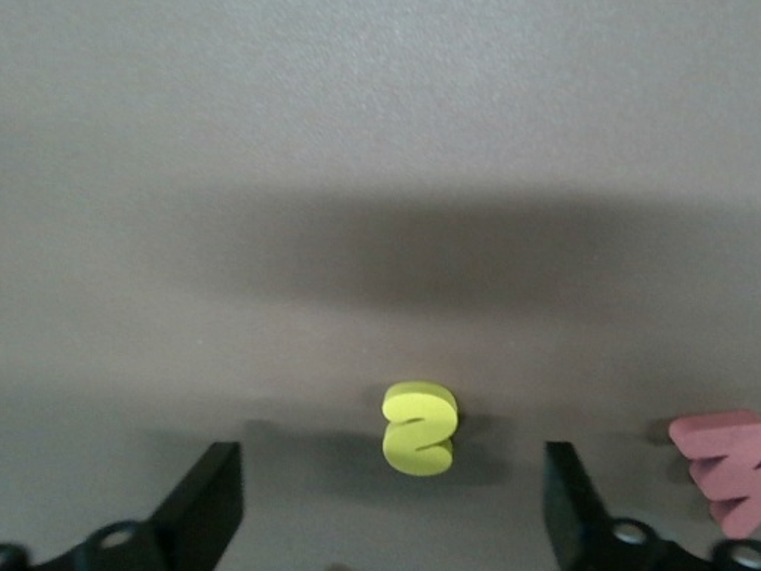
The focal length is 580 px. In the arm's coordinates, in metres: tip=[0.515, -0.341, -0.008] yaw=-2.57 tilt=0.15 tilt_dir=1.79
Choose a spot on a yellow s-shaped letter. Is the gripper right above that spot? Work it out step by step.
Yellow s-shaped letter: pixel (420, 429)
Where the gripper would land: (392, 459)
Gap right in the picture ≈ 0.009 m
Gap up in the picture ≈ 0.013 m
Picture right, in the arm's axes = (cos(yaw), sin(yaw)) = (cos(-2.57), sin(-2.57)) = (-0.841, -0.541)
Picture up, in the arm's axes = (-sin(yaw), cos(yaw)) = (0.541, -0.841)
Move = gap right * picture right + gap up * picture up = 0.009 * (-0.841, -0.541) + 0.013 * (0.541, -0.841) = (-0.001, -0.016) m
New position = tip + move = (0.515, -0.341) + (-0.001, -0.016) = (0.514, -0.357) m
Length of the move = sqrt((-0.001)^2 + (-0.016)^2) = 0.016 m
Lined up (within 0.02 m)? 0.016 < 0.02, so yes
